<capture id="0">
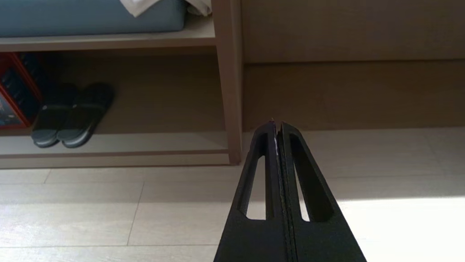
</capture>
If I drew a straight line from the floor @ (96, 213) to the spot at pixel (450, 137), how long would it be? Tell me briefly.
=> ~1.120 m
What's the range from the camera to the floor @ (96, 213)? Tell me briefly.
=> Estimated at 0.837 m.
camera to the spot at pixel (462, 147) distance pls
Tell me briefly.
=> Estimated at 0.889 m.
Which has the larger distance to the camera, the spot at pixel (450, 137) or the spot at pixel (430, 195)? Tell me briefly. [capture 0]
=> It would be the spot at pixel (450, 137).
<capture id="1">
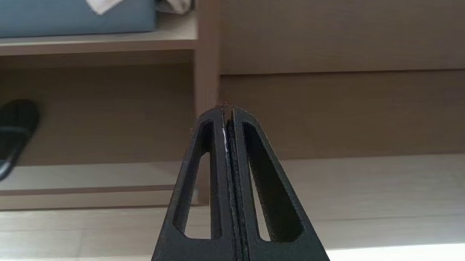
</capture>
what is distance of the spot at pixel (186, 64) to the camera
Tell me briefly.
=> About 1.218 m from the camera.
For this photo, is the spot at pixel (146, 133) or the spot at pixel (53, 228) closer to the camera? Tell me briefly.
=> The spot at pixel (53, 228), by the look of it.
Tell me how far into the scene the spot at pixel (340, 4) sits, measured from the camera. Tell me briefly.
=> Roughly 1.207 m.
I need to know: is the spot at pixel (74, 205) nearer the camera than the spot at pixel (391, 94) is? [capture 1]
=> yes
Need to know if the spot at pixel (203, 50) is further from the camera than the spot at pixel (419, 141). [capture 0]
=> yes
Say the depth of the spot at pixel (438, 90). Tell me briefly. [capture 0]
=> Roughly 1.069 m from the viewpoint.
